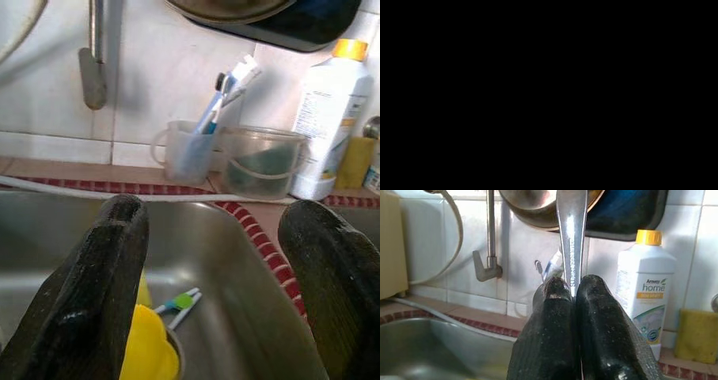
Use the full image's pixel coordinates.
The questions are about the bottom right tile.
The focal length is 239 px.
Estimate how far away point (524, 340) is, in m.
0.063
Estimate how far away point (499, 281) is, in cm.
58.5
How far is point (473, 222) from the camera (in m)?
0.582
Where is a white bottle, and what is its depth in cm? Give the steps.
Location: (647, 290)
Opposite edges: (616, 287), (668, 297)
Apparent span = √((668 − 616)² + (297 − 287)²) = 53 px
Real span ≈ 8.5 cm
Depth = focal length × real span / apparent span = 239 × 8.5 / 53 = 38.3 cm
